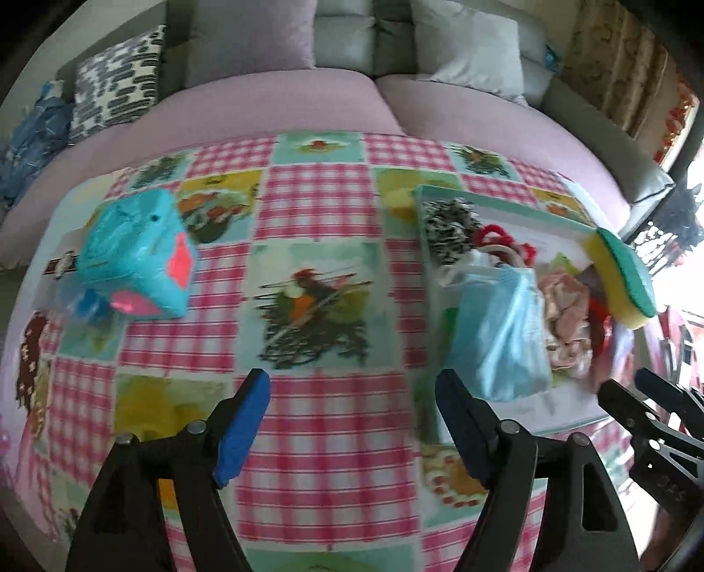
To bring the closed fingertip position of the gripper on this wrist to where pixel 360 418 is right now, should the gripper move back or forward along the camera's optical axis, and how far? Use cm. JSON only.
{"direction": "forward", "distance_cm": 3.9}

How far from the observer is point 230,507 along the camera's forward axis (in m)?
0.130

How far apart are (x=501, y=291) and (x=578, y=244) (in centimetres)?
26.6

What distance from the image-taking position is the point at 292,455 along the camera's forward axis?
6.09 inches

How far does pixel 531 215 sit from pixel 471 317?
20.0 centimetres

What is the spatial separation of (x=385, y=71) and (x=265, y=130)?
0.632 metres

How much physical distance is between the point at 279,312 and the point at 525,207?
0.912ft

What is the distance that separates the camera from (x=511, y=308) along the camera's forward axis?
12.9cm

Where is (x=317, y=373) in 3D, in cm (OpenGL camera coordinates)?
(-2.3, -4.9, -18.2)

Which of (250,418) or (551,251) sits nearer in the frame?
(250,418)

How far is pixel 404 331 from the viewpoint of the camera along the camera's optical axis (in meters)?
0.201

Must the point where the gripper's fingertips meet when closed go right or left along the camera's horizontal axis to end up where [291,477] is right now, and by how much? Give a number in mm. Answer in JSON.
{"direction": "left", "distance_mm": 39}

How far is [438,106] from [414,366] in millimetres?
576

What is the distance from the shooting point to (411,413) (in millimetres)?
172

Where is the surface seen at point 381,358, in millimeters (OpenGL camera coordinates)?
(22, -40, -190)

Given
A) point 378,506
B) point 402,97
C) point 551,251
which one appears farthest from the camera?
point 402,97

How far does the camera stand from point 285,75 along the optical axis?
0.509 metres

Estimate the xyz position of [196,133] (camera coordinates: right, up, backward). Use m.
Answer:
(-0.277, 0.301, -0.355)

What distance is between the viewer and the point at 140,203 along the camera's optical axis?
14.2cm

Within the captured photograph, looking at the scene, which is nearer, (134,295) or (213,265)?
(134,295)

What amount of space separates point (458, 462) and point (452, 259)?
0.157 metres

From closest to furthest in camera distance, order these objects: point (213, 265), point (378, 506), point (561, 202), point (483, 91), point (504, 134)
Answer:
point (378, 506) → point (213, 265) → point (561, 202) → point (504, 134) → point (483, 91)

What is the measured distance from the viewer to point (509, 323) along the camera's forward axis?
130 mm

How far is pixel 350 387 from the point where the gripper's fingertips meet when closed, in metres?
0.054

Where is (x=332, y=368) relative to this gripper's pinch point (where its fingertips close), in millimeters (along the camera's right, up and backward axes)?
(-12, -11, -54)

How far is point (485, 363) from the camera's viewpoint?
131mm
